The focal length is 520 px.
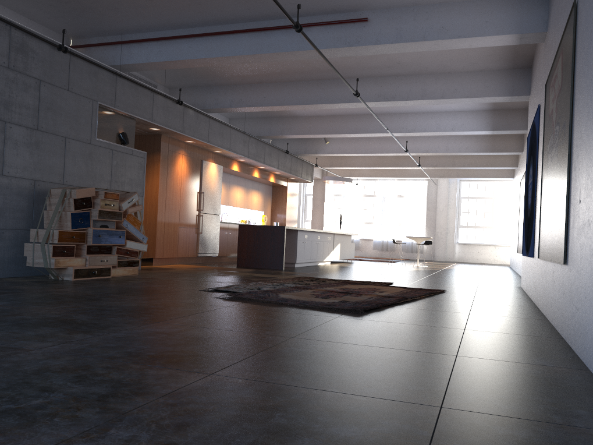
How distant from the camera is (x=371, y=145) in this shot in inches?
635

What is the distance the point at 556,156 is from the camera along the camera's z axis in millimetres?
4863

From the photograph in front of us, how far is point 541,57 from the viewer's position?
716 centimetres

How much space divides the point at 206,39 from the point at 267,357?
21.6 feet

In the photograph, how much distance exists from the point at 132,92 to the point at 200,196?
11.6ft

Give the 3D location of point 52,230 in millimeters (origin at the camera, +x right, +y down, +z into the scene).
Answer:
(-3194, 113, 6884)

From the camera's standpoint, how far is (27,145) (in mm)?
7190

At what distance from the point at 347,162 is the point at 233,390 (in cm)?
1749

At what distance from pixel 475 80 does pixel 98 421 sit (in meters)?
9.31

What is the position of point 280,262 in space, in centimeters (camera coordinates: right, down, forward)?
(-34, 88, 1136)

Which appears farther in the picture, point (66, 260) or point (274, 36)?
point (274, 36)

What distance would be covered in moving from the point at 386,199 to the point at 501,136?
9990mm

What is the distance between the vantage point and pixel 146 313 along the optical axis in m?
4.36

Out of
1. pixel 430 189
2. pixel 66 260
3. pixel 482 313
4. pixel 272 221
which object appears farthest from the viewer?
pixel 430 189

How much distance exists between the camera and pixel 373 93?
33.5ft

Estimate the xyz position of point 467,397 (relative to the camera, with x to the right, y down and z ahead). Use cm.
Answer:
(77, 79, 229)

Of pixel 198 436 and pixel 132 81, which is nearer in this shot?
pixel 198 436

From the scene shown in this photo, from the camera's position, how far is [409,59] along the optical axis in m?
9.13

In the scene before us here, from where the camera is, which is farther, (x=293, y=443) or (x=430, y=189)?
(x=430, y=189)

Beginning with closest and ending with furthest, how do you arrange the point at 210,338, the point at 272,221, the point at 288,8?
the point at 210,338
the point at 288,8
the point at 272,221

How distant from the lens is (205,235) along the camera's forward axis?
12409 mm

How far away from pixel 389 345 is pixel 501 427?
1.49m

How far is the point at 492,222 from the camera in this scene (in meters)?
22.9
